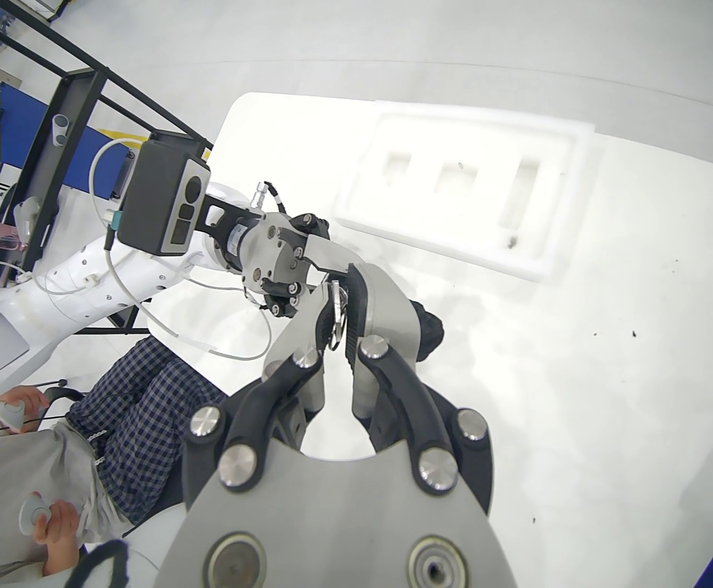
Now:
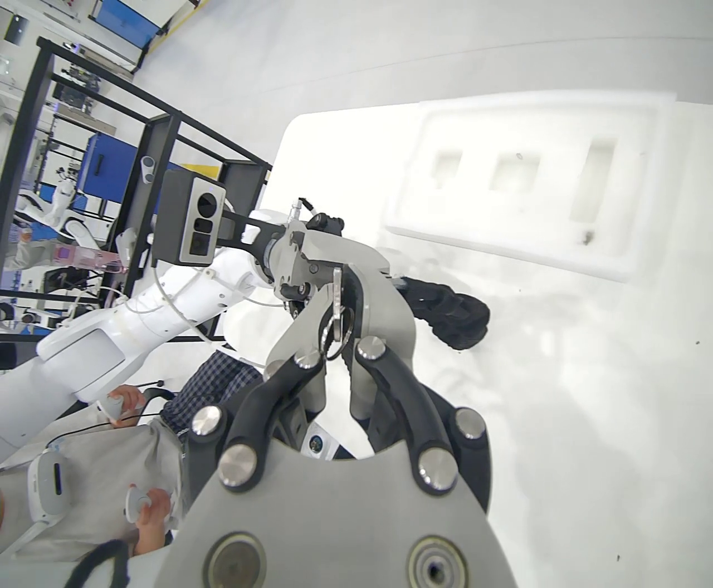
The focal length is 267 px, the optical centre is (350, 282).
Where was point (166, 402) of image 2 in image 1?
[73, 403]
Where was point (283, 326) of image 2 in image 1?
[222, 314]
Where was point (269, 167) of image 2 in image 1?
[209, 144]
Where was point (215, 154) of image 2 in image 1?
[143, 122]
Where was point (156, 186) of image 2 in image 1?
[69, 151]
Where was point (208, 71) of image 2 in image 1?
[140, 30]
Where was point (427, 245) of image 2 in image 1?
[374, 240]
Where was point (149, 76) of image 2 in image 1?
[70, 26]
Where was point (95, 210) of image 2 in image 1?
out of view
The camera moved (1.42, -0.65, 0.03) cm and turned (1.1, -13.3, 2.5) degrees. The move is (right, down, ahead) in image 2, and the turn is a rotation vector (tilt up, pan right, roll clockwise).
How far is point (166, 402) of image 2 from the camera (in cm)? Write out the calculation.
In image 1: (73, 403)
Lens distortion: too large to triangulate
Estimated depth ≈ 85.4 cm
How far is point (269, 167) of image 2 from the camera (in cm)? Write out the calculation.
In image 1: (209, 144)
Lens distortion: small
Without the rotation = (209, 144) rotated by (-1.1, 13.3, -2.5) degrees = (277, 167)
Disparity in x = 277 − 269 = 8 px, too small to triangulate
Estimated depth ≈ 103.2 cm
